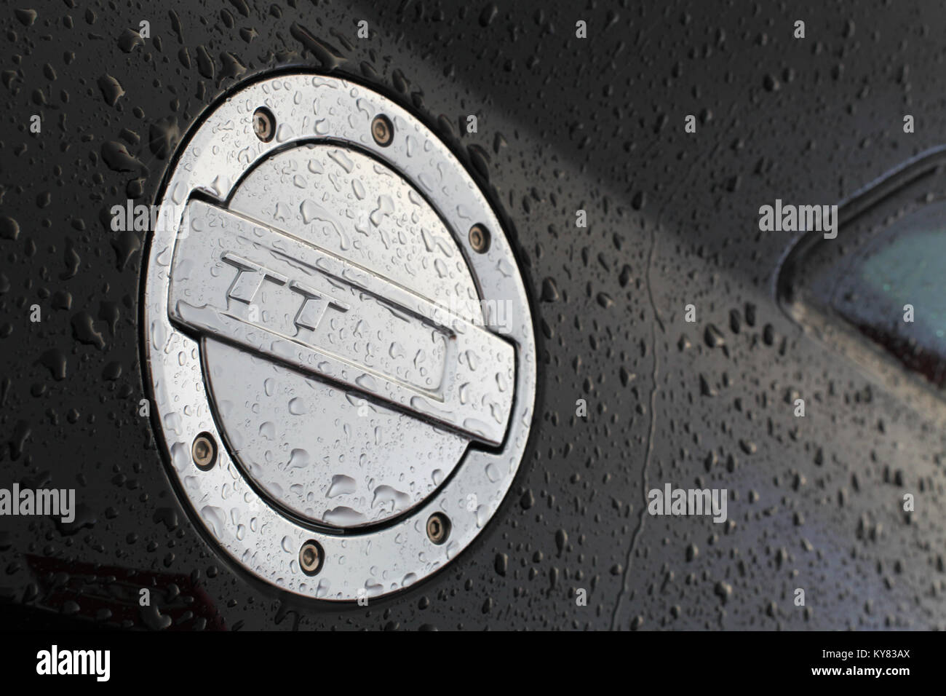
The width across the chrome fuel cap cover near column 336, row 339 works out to 17.0 cm.
